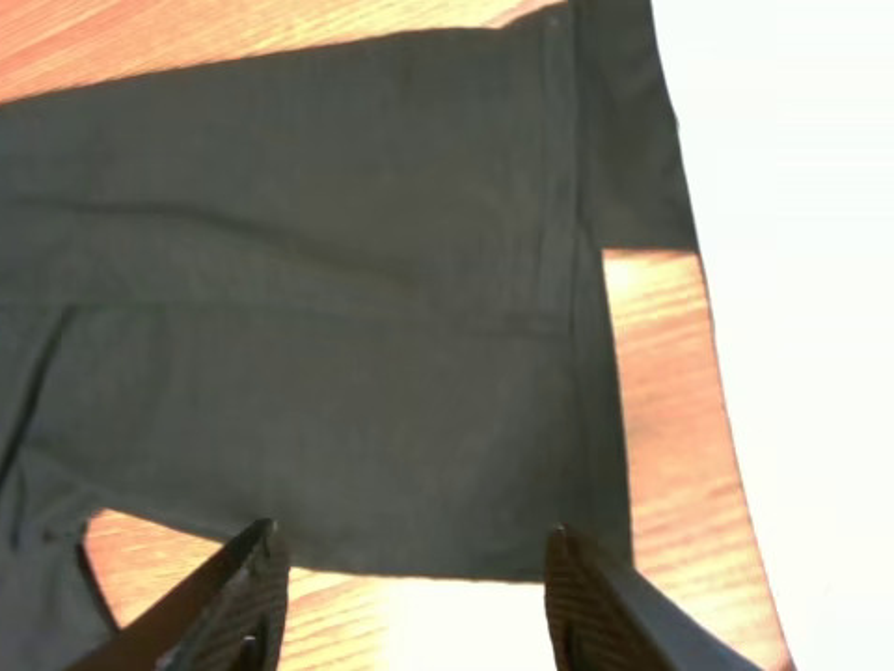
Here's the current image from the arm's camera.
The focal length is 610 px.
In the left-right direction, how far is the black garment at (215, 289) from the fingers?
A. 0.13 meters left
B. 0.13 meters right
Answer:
A
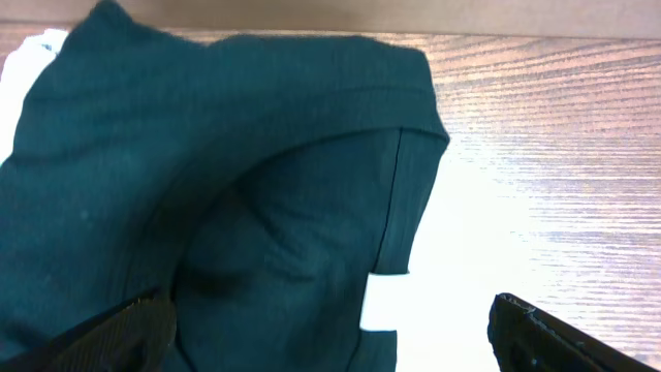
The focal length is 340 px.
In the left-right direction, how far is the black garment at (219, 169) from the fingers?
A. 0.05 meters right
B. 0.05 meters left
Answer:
B
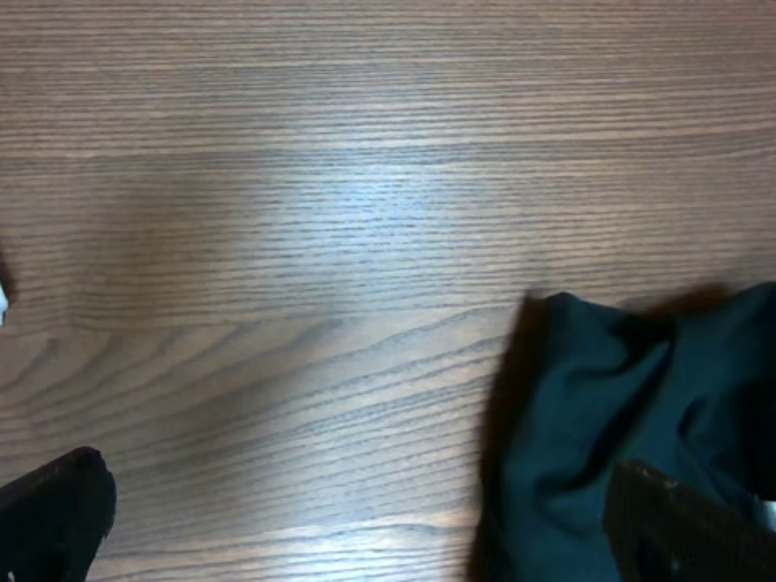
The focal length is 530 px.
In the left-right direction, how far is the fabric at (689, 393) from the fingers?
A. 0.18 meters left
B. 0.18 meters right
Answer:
B
